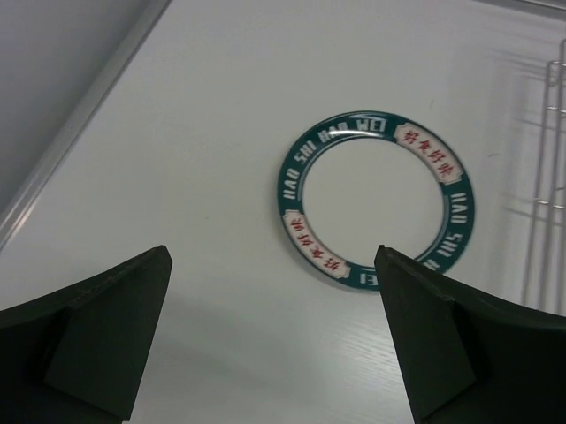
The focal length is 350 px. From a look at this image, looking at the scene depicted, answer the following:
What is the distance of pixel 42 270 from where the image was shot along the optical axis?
0.311m

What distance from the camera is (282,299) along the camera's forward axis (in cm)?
29.9

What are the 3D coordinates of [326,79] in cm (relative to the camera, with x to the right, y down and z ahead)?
(4.6, -14.9, 38.7)

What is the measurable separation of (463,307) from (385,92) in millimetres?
343

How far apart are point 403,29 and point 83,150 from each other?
0.391m

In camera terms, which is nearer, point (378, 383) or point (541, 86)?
point (378, 383)

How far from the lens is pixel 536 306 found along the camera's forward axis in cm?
29.3

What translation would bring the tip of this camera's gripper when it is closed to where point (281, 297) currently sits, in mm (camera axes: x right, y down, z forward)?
(3, 55, 150)

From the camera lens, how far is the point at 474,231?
31.9 cm

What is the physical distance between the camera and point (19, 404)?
0.224 feet

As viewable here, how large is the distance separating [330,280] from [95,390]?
9.06 inches

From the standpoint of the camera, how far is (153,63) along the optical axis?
1.316 feet

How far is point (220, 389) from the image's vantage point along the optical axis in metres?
0.273

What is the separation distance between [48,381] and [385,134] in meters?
0.337

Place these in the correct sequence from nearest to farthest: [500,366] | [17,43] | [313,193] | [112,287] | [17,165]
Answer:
[500,366]
[112,287]
[313,193]
[17,43]
[17,165]

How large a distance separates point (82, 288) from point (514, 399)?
10.7cm

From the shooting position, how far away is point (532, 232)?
12.52 inches

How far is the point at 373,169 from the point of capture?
0.343m

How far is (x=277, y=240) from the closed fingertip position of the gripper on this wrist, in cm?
16.9

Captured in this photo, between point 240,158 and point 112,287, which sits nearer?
point 112,287

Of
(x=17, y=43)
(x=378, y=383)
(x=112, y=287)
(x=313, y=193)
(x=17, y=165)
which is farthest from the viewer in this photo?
(x=17, y=165)

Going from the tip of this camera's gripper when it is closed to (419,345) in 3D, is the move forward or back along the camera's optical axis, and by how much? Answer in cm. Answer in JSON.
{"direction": "back", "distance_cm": 4.5}

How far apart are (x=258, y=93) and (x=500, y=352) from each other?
361 millimetres

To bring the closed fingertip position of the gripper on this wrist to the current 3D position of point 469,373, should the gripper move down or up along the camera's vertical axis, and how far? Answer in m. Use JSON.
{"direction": "down", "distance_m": 0.018}

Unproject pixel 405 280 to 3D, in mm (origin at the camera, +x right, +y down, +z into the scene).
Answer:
(40, 23, 117)

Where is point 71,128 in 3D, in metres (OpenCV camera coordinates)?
(-0.240, -0.094, 0.383)

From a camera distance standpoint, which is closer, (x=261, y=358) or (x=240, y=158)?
(x=261, y=358)
